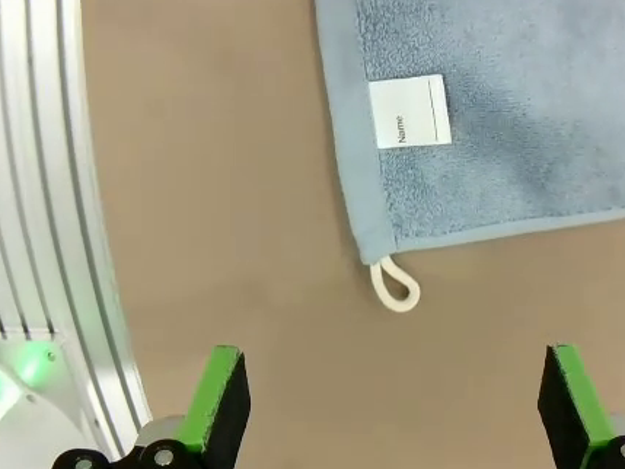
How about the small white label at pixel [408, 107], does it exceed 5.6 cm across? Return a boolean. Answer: false
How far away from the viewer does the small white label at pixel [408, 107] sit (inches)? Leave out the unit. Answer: 9.3
